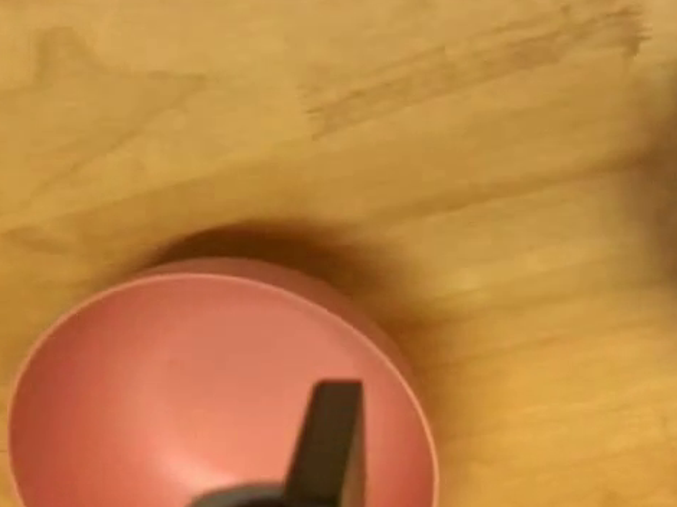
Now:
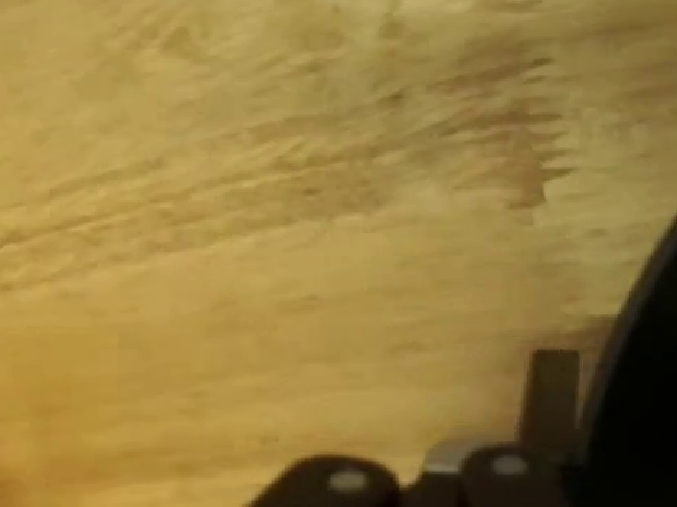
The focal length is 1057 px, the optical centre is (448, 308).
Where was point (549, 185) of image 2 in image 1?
[641, 44]
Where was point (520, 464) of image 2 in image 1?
on the gripper
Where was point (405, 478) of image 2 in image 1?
[570, 196]
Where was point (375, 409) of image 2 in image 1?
[555, 163]
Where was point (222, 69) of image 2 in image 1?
[476, 0]
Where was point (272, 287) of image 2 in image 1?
[501, 107]
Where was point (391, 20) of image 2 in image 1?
out of view
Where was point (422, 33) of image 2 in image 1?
out of view
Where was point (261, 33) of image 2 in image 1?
out of view
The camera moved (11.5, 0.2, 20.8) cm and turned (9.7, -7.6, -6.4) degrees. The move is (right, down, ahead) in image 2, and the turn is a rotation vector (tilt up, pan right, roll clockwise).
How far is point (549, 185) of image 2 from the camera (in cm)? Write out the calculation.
In image 1: (641, 44)
Lens distortion: small
Without the rotation = (641, 44) rotated by (-9.7, 7.6, 6.4) degrees = (802, 253)
Disparity in x = 802 − 549 = 253 px
Pixels from centre = 802 − 448 = 354 px
Depth = (focal length × move right − pixels from centre × move ahead) / disparity = (1057 × 11.5 − 354 × 20.8) / 253 = (12155.5 − 7363.2) / 253 = 4792.3 / 253 = 18.9 cm
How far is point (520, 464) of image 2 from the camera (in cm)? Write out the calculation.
In image 1: it moves with the camera, so can't triangulate
Estimated depth ≈ 12.7 cm
